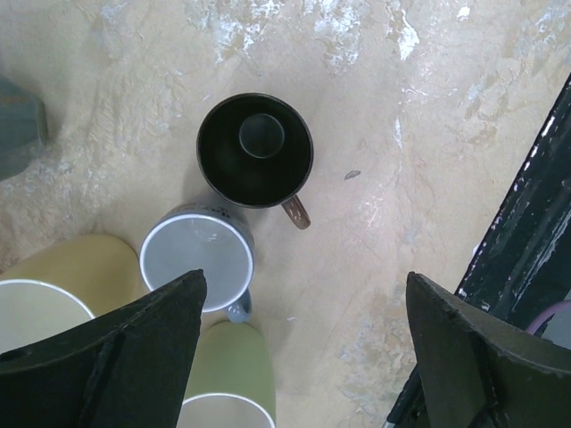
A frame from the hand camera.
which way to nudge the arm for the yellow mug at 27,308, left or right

To grasp the yellow mug at 27,308, the jaws have to slide left.

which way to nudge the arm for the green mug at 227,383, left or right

To grasp the green mug at 227,383, the jaws have to slide left.

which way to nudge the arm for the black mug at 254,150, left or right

To grasp the black mug at 254,150, the jaws have to slide left.

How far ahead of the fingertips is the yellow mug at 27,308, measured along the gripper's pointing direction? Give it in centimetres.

The forward distance from the fingertips along the approach axis to the yellow mug at 27,308 is 4.4 centimetres.

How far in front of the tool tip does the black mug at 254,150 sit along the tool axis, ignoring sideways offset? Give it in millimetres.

Projected onto the approach axis, the distance from the fingertips to the black mug at 254,150 comes to 159 millimetres.

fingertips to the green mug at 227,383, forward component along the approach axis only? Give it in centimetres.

The forward distance from the fingertips along the approach axis to the green mug at 227,383 is 1.0 centimetres.

